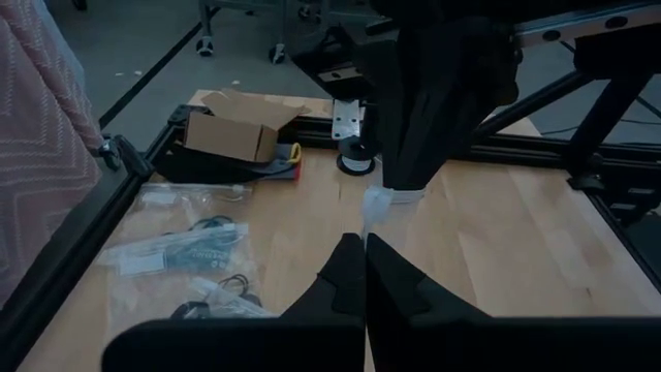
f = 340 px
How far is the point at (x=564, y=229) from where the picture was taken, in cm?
approx. 49.8 centimeters
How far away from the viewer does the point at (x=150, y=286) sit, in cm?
approx. 37.7 centimeters
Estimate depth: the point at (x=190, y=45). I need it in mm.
approx. 2750 millimeters
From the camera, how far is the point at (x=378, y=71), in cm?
approx. 16.6 centimeters
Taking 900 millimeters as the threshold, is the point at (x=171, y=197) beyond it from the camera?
no
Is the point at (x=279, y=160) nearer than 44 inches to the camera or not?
yes
